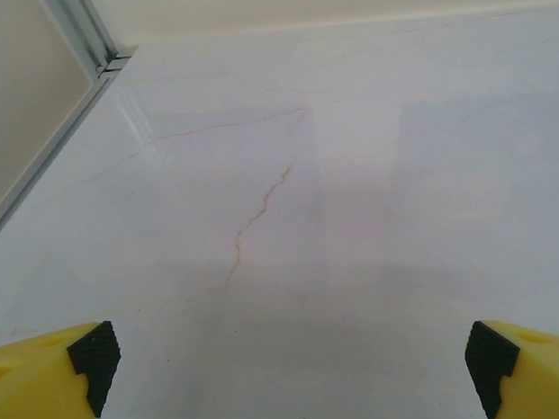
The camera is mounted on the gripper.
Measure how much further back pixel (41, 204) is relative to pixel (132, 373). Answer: Looks like 9.2 cm.
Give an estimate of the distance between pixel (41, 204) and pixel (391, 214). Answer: Around 25.4 cm.
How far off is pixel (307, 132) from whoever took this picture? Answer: The camera is 27.3 cm from pixel (307, 132).
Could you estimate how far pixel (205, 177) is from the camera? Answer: Somewhere near 25.9 cm.
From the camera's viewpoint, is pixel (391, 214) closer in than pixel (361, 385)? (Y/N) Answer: N
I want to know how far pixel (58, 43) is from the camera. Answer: Roughly 41.6 cm.
